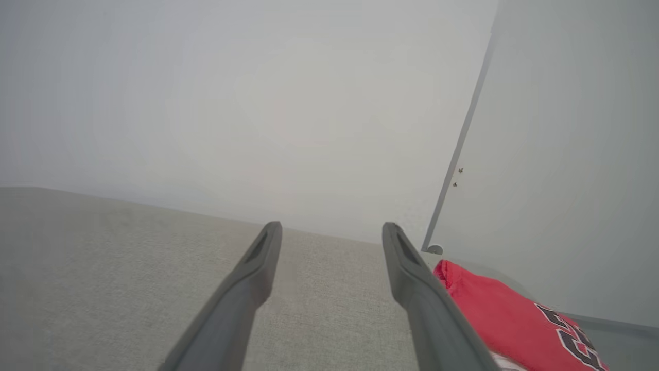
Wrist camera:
1. Please give distance of the surface at x=593, y=183 from the garment at x=507, y=316.
They're about 0.630 m apart.
2. The garment at x=507, y=316 or the surface at x=363, y=26: which one is farther away from the camera?
My answer is the surface at x=363, y=26.
3. Depth of the surface at x=553, y=186 from the viewer?
I'd estimate 0.659 m.
4. Which one is deeper in the image, the surface at x=572, y=230 or the surface at x=254, y=13?
the surface at x=572, y=230
5. what is distance between the surface at x=553, y=186 and the surface at x=254, y=13
It's about 0.829 m.
6. How far is the surface at x=465, y=135 from where the picture was taken?
About 0.638 m.
7. What's the camera's distance to the surface at x=593, y=183?
0.640 m.
